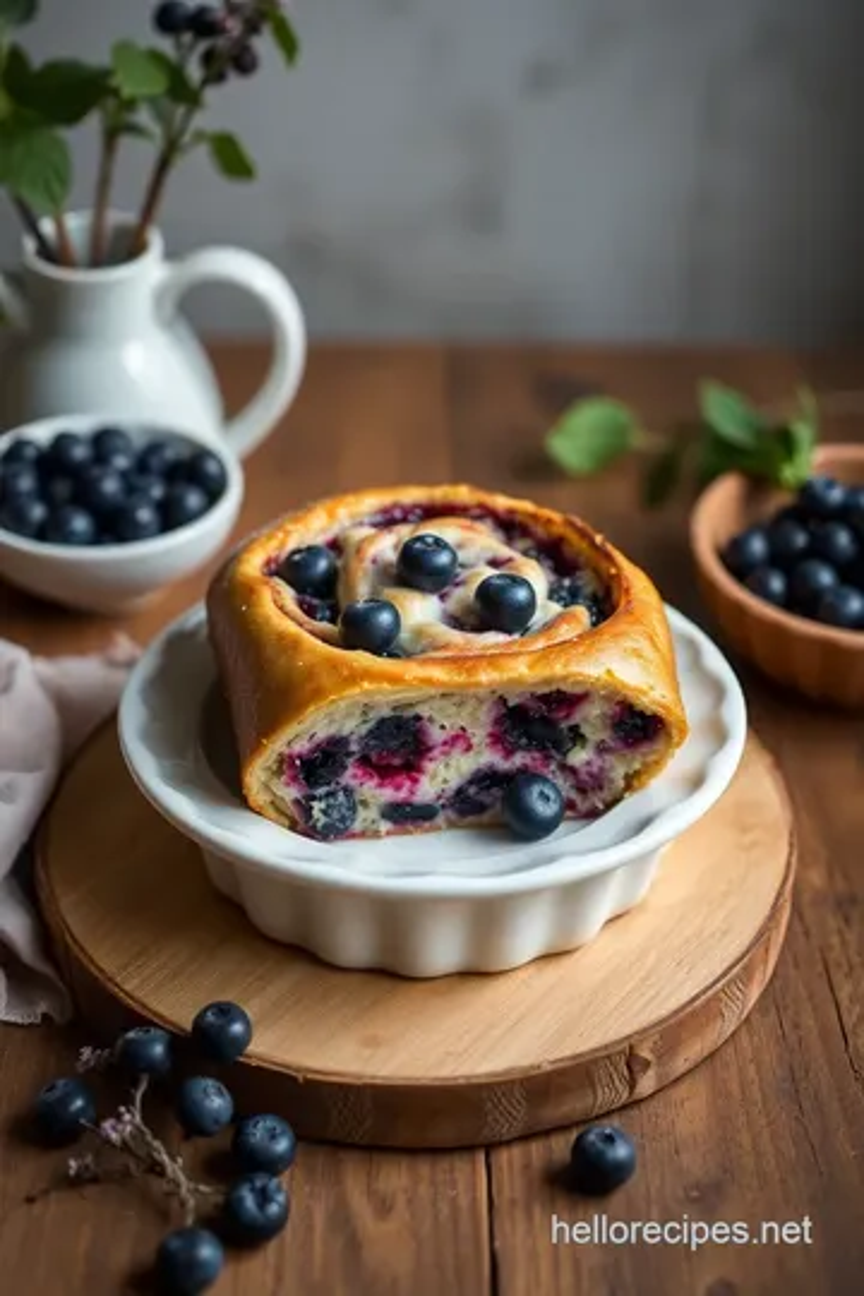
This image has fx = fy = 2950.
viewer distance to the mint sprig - 1026 mm
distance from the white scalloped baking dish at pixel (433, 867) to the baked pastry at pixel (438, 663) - 52 mm
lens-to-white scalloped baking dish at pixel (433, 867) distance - 750 mm
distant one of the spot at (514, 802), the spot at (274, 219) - The spot at (274, 219)
